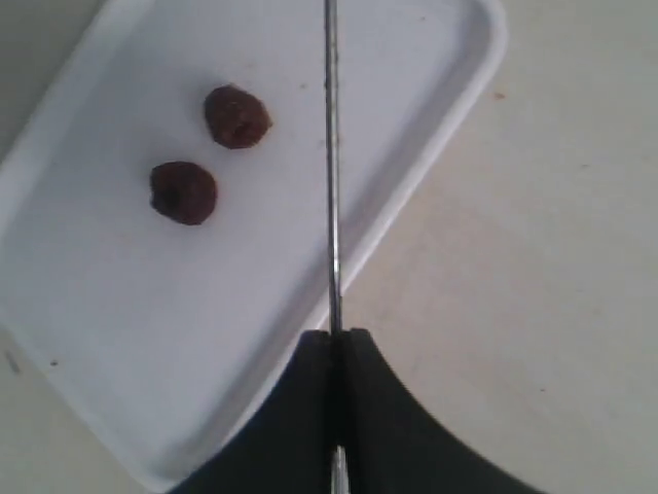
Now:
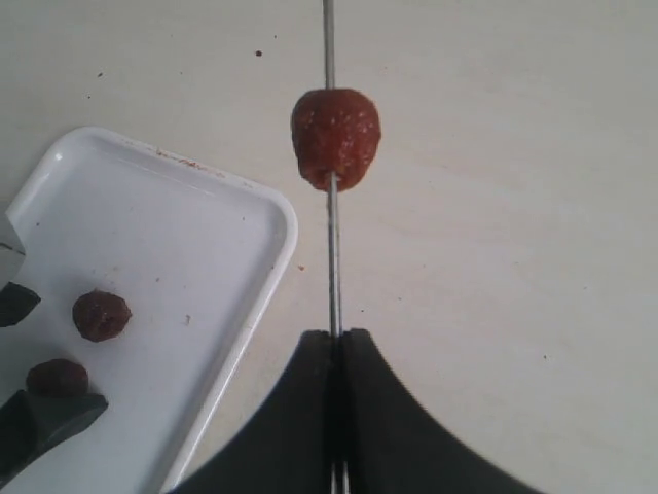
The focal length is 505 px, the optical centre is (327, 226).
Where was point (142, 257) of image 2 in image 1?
[288, 54]
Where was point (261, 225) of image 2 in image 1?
[453, 29]
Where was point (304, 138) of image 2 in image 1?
moved
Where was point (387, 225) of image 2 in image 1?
[646, 51]
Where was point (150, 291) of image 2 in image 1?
[295, 99]
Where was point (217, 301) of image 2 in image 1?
[380, 123]
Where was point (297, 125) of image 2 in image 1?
moved
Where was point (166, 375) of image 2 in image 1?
[308, 202]
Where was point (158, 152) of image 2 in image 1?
out of view
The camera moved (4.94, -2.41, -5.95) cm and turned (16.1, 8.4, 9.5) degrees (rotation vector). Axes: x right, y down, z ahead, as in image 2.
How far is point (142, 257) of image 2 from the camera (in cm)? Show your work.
Same point in image 1: (288, 54)
Lens distortion: small
Corrected for the turn = (288, 54) rotated by (-16.1, -8.4, -9.5) degrees = (200, 214)
Disparity in x = 200 - 142 = 58 px
Pixels from centre = 200 - 327 = -127 px
Depth = (focal length * move right - pixels from centre * move ahead) / disparity = (505 * 4.94 - (-127) * (-5.95)) / 58 = (2494.7 - 755.65) / 58 = 1739.05 / 58 = 30.0 cm
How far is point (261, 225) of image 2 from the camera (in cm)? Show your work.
Same point in image 1: (453, 29)
Lens distortion: small
Corrected for the turn = (453, 29) rotated by (-16.1, -8.4, -9.5) degrees = (351, 172)
Disparity in x = 351 - 261 = 90 px
Pixels from centre = 351 - 327 = 24 px
Depth = (focal length * move right - pixels from centre * move ahead) / disparity = (505 * 4.94 - 24 * (-5.95)) / 90 = (2494.7 - (-142.8)) / 90 = 2637.5 / 90 = 29.3 cm
